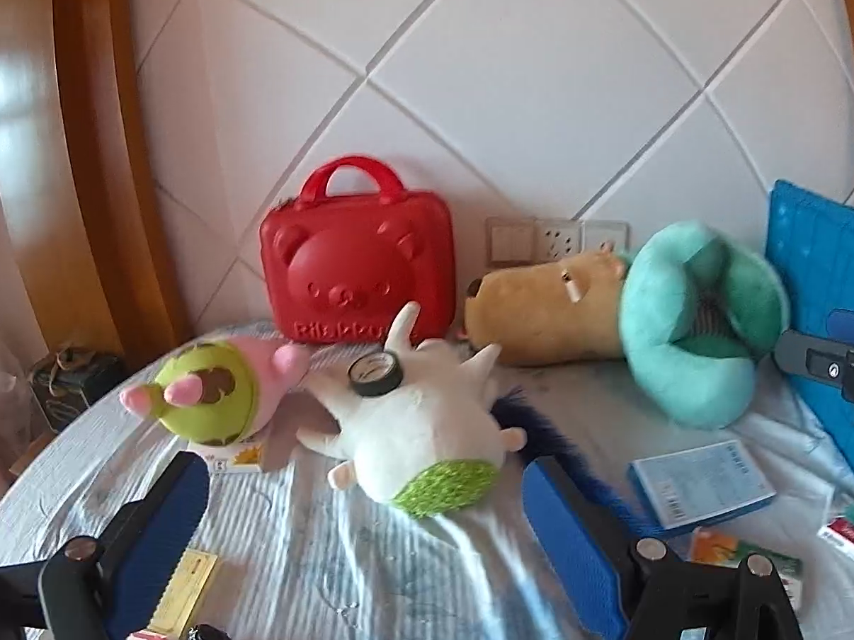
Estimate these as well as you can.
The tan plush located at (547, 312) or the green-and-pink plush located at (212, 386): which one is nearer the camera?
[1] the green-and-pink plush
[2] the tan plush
[1]
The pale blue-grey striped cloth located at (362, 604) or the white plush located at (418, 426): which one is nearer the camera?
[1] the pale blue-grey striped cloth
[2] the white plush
[1]
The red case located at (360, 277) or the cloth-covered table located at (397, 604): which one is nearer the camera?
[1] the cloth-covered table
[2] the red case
[1]
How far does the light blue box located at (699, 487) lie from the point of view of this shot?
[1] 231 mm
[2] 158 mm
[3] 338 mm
[3]
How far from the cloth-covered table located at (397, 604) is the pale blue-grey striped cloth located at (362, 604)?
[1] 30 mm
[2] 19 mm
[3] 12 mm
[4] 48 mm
[1]
